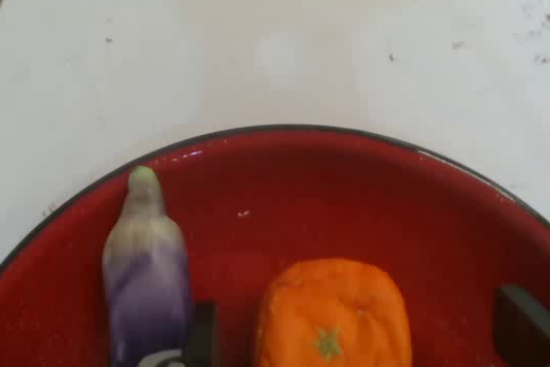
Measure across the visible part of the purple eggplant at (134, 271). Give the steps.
Real size ≈ 2.9 cm
Edges: (103, 275), (186, 266)
Apparent size = √((186 - 103)² + (275 - 266)²) = 83 px
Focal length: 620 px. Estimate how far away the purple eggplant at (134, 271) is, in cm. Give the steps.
Depth = focal length · real size / apparent size = 620 · 2.9 / 83 = 21.7 cm
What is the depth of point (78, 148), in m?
0.279
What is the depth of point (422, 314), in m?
0.236
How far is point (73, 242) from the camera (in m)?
0.231
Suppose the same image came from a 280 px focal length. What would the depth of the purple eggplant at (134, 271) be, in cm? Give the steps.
Depth = focal length · real size / apparent size = 280 · 2.9 / 83 = 9.8 cm
